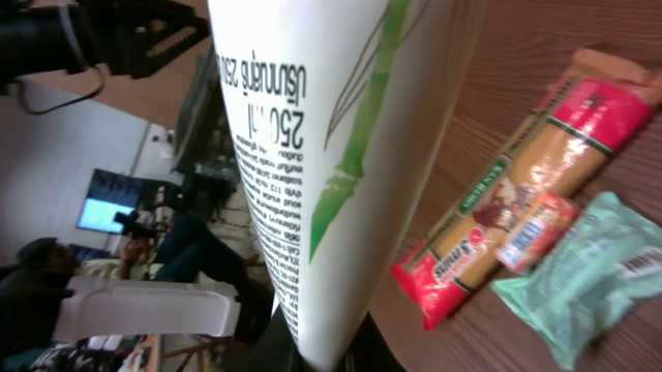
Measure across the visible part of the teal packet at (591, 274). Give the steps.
Physical span ≈ 12.1 cm
Edges: (532, 326), (652, 222)
Span in pixels = √((652 - 532)² + (326 - 222)²) = 159 px
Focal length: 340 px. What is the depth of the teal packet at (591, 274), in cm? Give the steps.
Distance = focal length × physical span / span in pixels = 340 × 12.1 / 159 = 25.9 cm
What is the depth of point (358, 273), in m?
0.066
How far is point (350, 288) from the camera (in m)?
0.066
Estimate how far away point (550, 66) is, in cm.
36.9
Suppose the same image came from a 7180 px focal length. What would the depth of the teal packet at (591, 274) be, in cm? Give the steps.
Distance = focal length × physical span / span in pixels = 7180 × 12.1 / 159 = 546.4 cm
